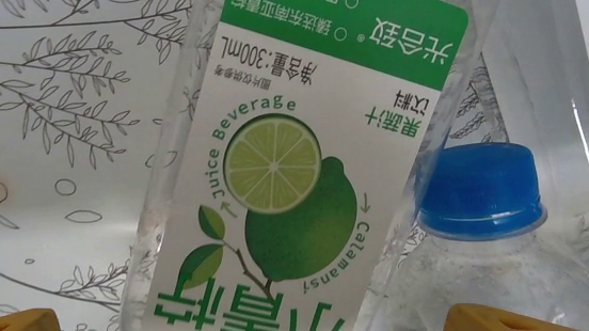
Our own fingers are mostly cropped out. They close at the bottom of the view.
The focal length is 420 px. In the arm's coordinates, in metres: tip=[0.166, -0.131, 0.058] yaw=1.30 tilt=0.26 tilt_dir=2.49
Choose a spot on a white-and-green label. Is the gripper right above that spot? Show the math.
White-and-green label: at (331, 59)
Going straight down, the gripper lands at: (248, 308)
Offset right in the picture ≈ 0.019 m
Offset up in the picture ≈ 0.057 m
Picture right, in the arm's axes = (cos(yaw), sin(yaw)) = (cos(1.30), sin(1.30)) = (0.267, 0.964)
Picture up, in the arm's axes = (-sin(yaw), cos(yaw)) = (-0.964, 0.267)
Move = offset right × picture right + offset up × picture up = 0.019 × (0.267, 0.964) + 0.057 × (-0.964, 0.267) = (-0.050, 0.034) m
Goal = tip + move = (0.166, -0.131) + (-0.050, 0.034) = (0.116, -0.097) m
Length of the move = √((-0.050)² + 0.034²) = 0.060 m
Lined up (within 0.02 m)? 0.060 ≥ 0.02, so no
